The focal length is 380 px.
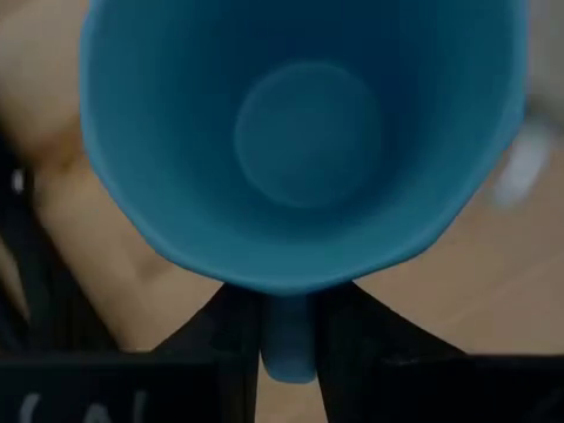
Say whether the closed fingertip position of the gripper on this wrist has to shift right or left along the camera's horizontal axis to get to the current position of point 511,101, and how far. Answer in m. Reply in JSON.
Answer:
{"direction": "right", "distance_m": 0.039}

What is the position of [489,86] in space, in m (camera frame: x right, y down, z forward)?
(0.039, -0.024, 0.075)

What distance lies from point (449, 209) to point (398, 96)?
0.048 metres

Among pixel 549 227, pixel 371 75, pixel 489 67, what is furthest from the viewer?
pixel 549 227

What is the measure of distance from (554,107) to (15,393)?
0.319 metres

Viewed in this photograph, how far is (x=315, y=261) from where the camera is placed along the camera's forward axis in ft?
0.260

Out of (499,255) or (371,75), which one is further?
(499,255)

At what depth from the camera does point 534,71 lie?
26.3 centimetres

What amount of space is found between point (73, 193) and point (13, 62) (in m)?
0.111

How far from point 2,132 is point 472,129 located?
12.56 inches

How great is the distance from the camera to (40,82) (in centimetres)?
27.4

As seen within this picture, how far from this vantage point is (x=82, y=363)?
3.2cm

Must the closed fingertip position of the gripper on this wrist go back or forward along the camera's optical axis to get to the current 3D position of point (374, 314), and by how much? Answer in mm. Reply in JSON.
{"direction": "back", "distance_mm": 35}

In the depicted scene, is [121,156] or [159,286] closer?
[121,156]

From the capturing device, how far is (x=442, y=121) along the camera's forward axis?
0.089 m

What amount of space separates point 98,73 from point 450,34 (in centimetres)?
7.6

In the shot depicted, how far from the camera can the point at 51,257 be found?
0.859 ft

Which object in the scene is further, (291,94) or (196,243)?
(291,94)

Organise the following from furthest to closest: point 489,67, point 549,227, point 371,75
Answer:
1. point 549,227
2. point 371,75
3. point 489,67

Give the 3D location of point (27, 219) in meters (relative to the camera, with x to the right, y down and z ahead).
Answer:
(-0.188, 0.006, 0.265)

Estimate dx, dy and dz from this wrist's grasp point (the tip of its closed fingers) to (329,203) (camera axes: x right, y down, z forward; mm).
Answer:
(14, -23, 16)

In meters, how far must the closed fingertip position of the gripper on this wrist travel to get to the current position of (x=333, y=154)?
0.044

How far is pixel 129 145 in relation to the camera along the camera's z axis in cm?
8.6

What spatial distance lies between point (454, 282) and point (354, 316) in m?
0.228

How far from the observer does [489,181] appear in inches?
10.57

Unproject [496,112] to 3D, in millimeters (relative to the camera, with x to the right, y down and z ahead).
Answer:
(39, -18, 72)

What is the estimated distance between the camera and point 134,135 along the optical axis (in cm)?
8.8
